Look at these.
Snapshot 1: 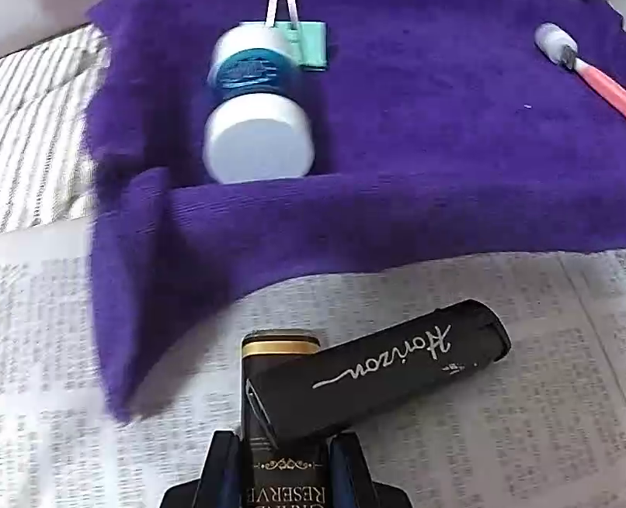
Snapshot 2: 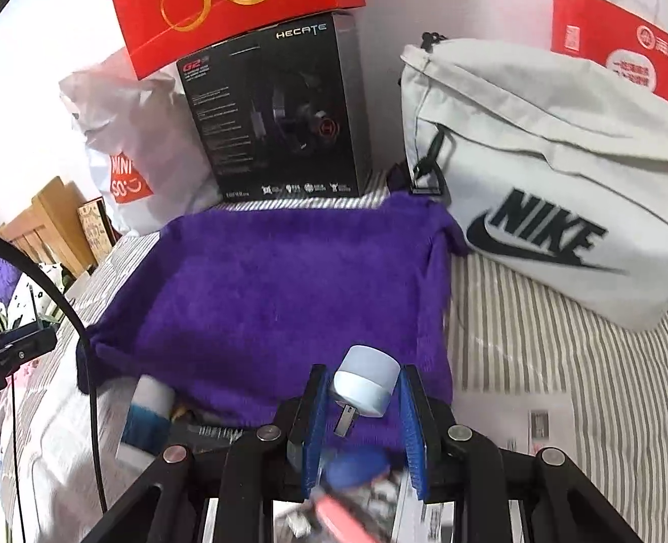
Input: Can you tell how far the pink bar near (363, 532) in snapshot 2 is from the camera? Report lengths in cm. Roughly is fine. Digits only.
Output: 13
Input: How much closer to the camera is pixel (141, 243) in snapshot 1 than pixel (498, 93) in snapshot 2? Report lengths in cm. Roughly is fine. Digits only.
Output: 9
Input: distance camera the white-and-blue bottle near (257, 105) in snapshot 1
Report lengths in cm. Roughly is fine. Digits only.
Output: 15
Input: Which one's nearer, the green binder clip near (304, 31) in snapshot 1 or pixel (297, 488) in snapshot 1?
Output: pixel (297, 488) in snapshot 1
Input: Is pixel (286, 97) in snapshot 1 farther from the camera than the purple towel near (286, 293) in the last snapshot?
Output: No.
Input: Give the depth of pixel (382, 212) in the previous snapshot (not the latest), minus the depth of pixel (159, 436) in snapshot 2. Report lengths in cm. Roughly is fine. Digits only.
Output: -5
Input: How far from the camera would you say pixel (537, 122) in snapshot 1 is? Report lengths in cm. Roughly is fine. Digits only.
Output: 22
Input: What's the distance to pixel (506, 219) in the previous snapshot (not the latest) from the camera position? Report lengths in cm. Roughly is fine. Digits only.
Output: 15
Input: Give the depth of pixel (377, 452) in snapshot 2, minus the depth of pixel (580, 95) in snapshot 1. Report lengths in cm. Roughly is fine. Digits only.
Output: -11
